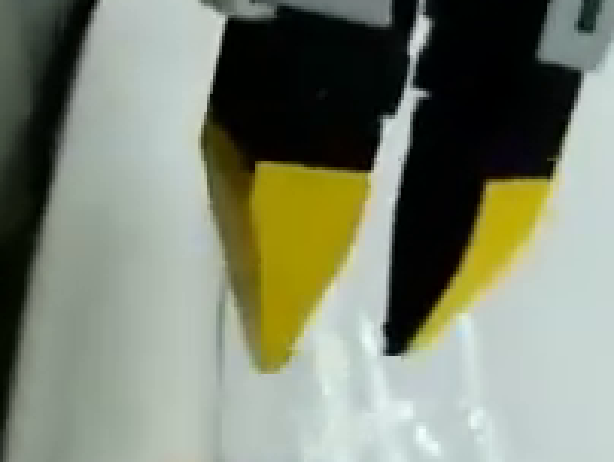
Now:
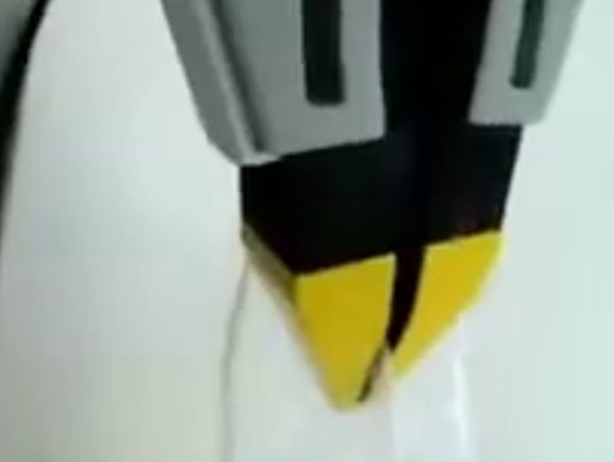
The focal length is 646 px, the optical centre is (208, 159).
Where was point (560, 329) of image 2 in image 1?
[604, 323]
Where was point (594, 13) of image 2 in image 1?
out of view
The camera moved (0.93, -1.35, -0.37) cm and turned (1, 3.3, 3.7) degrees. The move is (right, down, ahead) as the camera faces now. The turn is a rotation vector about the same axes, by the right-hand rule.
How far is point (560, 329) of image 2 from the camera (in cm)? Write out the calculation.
Match in image 1: (604, 323)
Lens distortion: too large to triangulate
Depth ≈ 31.5 cm
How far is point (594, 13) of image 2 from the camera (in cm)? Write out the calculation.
Match in image 1: out of view, so can't triangulate
Depth ≈ 72.8 cm
